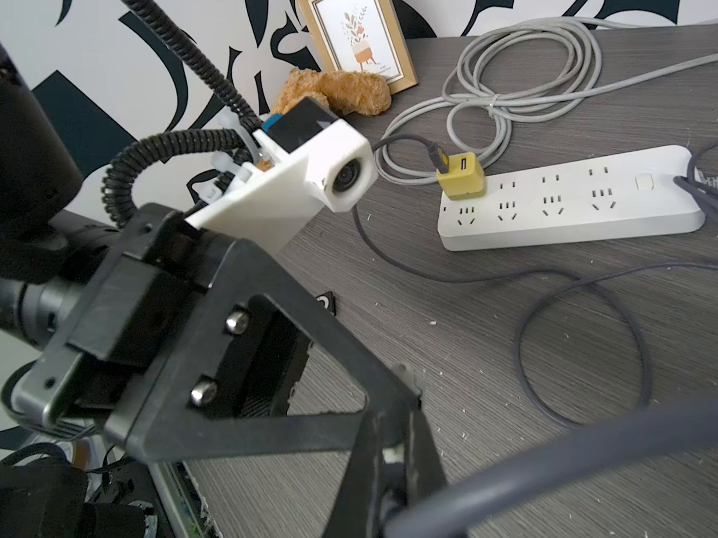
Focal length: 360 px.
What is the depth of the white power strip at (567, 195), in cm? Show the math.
True size ≈ 7.6 cm
Endpoints: (563, 163), (573, 242)
Size in pixels = √((573 - 563)² + (242 - 163)²) = 80 px
Distance from the camera = focal length · true size / size in pixels = 360 · 7.6 / 80 = 34.2 cm
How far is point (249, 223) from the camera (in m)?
0.159
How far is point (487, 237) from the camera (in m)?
0.360
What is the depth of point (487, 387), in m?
0.305
